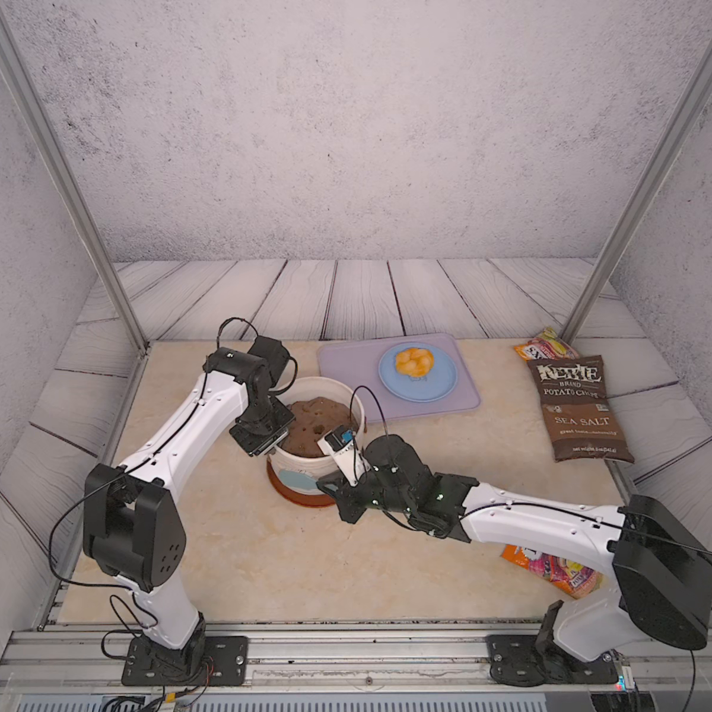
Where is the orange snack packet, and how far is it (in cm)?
(546, 346), 117.3 cm
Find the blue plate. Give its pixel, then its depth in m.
(412, 371), 1.132 m
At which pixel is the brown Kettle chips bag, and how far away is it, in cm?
(580, 425), 102.8 cm
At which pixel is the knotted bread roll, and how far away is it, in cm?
(413, 361), 113.8 cm
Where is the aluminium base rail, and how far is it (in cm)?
(285, 657), 76.0 cm
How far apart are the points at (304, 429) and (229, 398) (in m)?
0.362
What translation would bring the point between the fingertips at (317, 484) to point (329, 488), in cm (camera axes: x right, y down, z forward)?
2.2, 0.4, -1.1
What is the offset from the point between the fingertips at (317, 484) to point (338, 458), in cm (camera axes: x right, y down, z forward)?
3.6, -6.1, -8.2
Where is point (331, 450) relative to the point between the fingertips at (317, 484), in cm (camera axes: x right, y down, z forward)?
2.6, -7.4, -8.2
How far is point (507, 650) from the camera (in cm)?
75.0
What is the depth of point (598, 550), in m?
0.455
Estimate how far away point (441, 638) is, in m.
0.778
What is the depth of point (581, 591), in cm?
79.6
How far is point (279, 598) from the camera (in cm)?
82.0
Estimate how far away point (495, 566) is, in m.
0.848
